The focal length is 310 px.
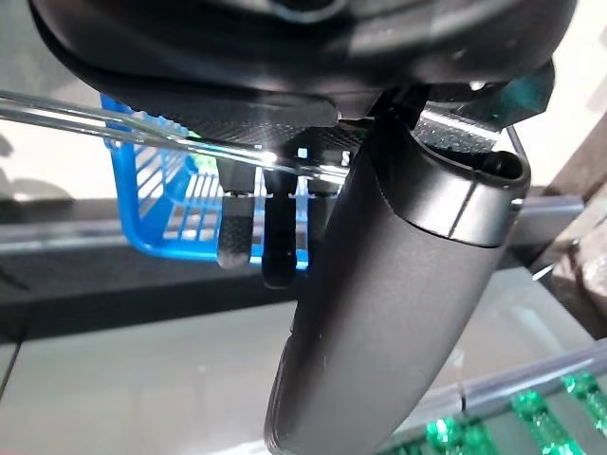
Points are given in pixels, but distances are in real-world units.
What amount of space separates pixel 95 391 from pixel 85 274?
26.6 cm

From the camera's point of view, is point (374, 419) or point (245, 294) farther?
point (245, 294)

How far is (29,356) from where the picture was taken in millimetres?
694

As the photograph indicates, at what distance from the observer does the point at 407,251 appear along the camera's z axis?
2.62 inches

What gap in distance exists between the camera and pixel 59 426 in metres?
0.62

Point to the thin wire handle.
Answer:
(115, 118)

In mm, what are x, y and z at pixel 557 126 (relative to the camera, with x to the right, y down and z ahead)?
(779, -302, 954)

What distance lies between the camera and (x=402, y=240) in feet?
0.22

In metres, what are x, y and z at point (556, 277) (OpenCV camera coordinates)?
(1.028, 0.227, 1.265)

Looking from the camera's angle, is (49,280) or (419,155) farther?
(49,280)

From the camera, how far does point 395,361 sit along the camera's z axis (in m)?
0.08

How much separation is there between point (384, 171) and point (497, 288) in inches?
49.42

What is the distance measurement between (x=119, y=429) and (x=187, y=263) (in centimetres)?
36.3

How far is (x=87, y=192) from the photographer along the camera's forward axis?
2.221 ft

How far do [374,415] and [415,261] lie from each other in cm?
5.2

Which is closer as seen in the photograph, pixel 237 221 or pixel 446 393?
pixel 237 221

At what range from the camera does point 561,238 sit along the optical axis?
1.14 m

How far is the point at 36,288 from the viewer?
626mm
